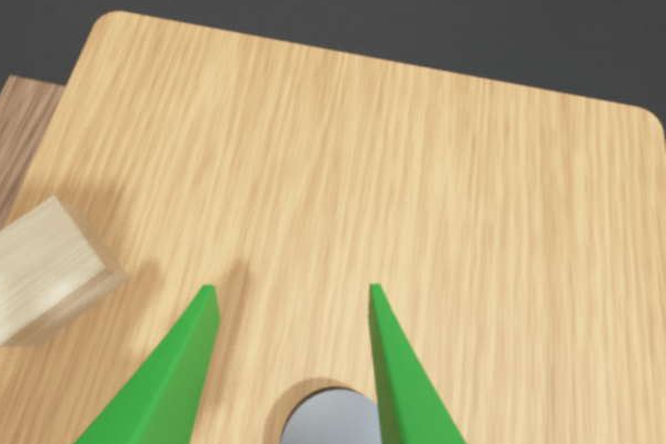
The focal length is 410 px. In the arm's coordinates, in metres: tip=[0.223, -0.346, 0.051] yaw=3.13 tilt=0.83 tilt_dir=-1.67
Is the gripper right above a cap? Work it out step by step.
Cap: pixel (331, 432)
Spot straight below the gripper: (291, 320)
Offset right in the picture ≈ 0.018 m
Offset up in the picture ≈ -0.047 m
Picture right, in the arm's axes = (cos(yaw), sin(yaw)) = (cos(3.13), sin(3.13)) = (-1.000, 0.012)
Picture up, in the arm's axes = (-sin(yaw), cos(yaw)) = (-0.012, -1.000)
Move = offset right * picture right + offset up * picture up = 0.018 * (-1.000, 0.012) + (-0.047) * (-0.012, -1.000) = (-0.017, 0.047) m
Goal = tip + move = (0.223, -0.346) + (-0.017, 0.047) = (0.206, -0.299) m
Length of the move = sqrt((-0.017)^2 + 0.047^2) = 0.050 m
Lined up (within 0.02 m)? 0.050 >= 0.02, so no
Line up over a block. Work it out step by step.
Block: pixel (38, 274)
Spot straight below the gripper: (291, 320)
Offset right in the picture ≈ -0.110 m
Offset up in the picture ≈ 0.018 m
Picture right, in the arm's axes = (cos(yaw), sin(yaw)) = (cos(3.13), sin(3.13)) = (-1.000, 0.012)
Picture up, in the arm's axes = (-sin(yaw), cos(yaw)) = (-0.012, -1.000)
Move = offset right * picture right + offset up * picture up = -0.110 * (-1.000, 0.012) + 0.018 * (-0.012, -1.000) = (0.110, -0.019) m
Goal = tip + move = (0.223, -0.346) + (0.110, -0.019) = (0.333, -0.365) m
Length of the move = sqrt(0.110^2 + (-0.019)^2) = 0.112 m
Lined up before the move (within 0.02 m)? 0.112 >= 0.02, so no
